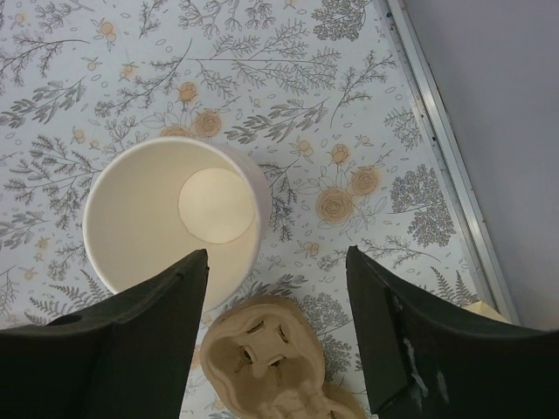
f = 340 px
The surface at column 325, row 192 is how far from the camera?
Answer:
14.5 inches
Not the pixel distance, the real one: how far is the surface at column 169, row 308 from the surface at column 325, row 192?
Answer:
11.3 inches
how far away is the surface at column 433, row 184 from the camera in this shot
Answer:
14.3 inches
which one closer to camera, the surface at column 39, row 121 or the surface at column 169, row 308?
Answer:
the surface at column 169, row 308
What depth would a depth sensor at the camera report for the surface at column 384, row 150?
Answer:
14.2 inches
The surface at column 499, row 232 is further than the surface at column 220, row 221 by how much?
Answer:
3.8 inches
From the surface at column 220, row 221, how far is the surface at column 499, row 232?
Answer:
11.8 inches
